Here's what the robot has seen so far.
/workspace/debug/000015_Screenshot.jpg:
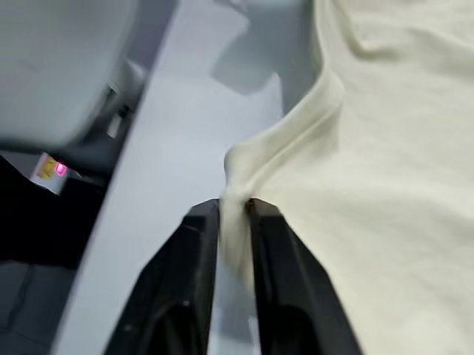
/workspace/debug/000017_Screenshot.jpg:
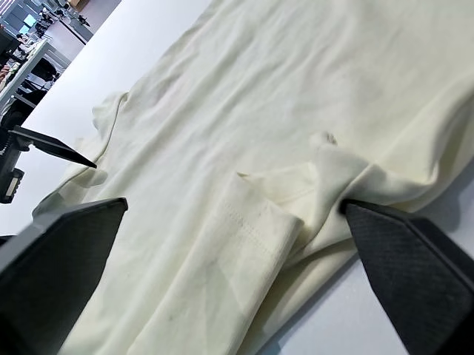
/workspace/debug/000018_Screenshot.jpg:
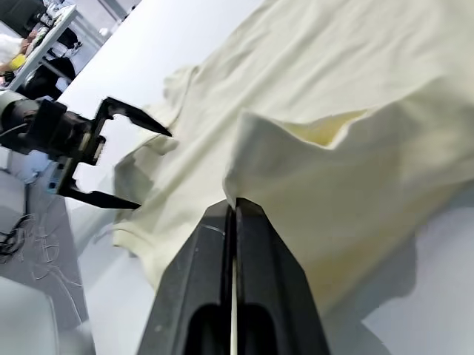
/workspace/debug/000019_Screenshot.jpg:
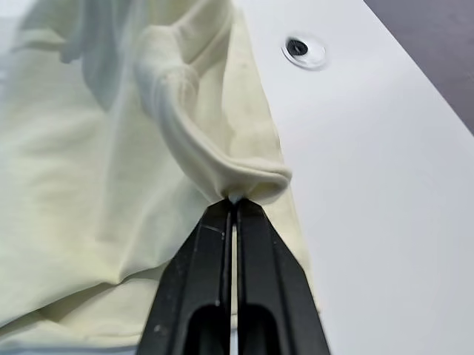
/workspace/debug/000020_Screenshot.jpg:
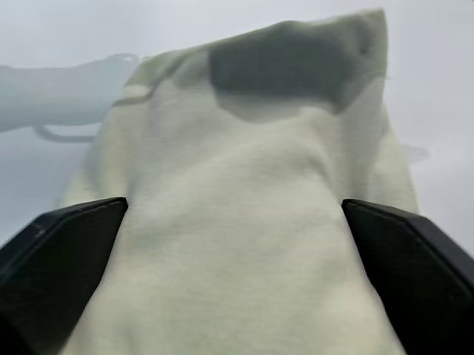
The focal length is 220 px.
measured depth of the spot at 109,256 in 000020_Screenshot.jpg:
8.4cm
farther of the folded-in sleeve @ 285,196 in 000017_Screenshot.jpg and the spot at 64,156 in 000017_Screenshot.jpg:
the spot at 64,156 in 000017_Screenshot.jpg
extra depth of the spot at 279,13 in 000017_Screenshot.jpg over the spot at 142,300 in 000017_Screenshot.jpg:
6.2cm
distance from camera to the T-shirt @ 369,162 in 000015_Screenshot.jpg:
12.8cm
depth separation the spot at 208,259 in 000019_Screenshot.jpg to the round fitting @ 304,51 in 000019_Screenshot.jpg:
19.5cm
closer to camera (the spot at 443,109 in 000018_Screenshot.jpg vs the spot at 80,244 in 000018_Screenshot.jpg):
the spot at 443,109 in 000018_Screenshot.jpg
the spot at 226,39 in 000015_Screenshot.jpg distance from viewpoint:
17.5cm
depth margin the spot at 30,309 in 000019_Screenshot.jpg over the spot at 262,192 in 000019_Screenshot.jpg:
3.3cm
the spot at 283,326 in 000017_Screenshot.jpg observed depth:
9.6cm
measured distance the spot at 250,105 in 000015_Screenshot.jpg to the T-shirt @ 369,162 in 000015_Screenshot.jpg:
8.5cm
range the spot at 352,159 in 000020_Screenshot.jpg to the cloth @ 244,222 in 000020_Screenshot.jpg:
5.6cm
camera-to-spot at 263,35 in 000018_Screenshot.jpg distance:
27.4cm
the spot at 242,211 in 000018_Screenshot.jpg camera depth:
7.7cm
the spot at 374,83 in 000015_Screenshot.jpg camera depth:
15.0cm
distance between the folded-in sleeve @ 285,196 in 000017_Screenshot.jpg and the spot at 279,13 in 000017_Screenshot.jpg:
17.9cm
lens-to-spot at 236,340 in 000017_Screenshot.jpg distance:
9.8cm
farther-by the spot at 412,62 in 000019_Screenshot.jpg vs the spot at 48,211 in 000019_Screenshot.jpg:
14.1cm
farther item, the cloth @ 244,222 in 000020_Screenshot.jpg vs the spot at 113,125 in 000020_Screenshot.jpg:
the spot at 113,125 in 000020_Screenshot.jpg
